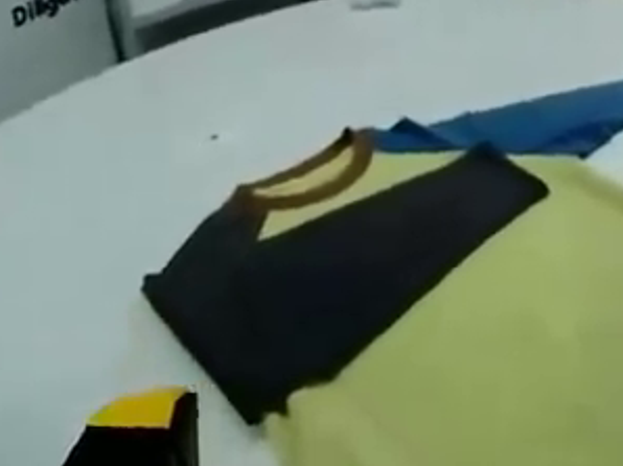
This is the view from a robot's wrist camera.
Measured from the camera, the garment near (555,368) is 209mm away.
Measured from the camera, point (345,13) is 936mm away.
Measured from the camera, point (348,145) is 424mm away.
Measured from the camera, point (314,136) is 463mm away.
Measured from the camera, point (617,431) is 169mm away.
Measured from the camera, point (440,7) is 902mm away.
